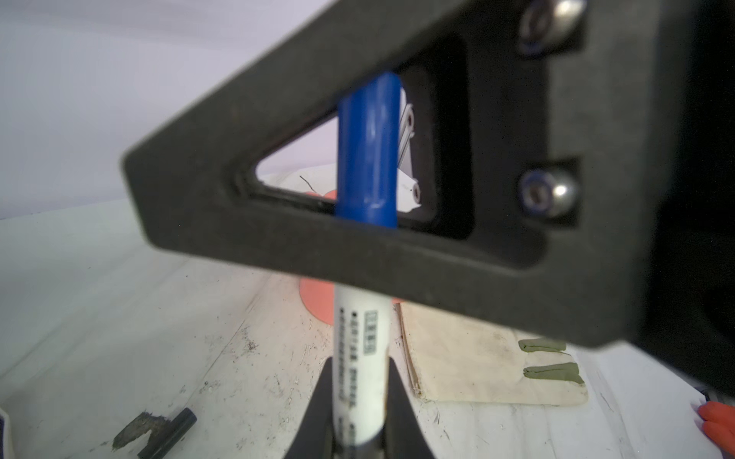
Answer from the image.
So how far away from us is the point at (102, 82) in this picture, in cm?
approx. 27.0 centimeters
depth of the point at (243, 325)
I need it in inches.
approx. 10.5 inches
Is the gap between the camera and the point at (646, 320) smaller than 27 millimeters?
no
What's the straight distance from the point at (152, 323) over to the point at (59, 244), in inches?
approx. 5.5 inches
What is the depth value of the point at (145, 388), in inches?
approx. 8.2 inches
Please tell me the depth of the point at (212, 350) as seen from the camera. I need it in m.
approx. 0.242 meters
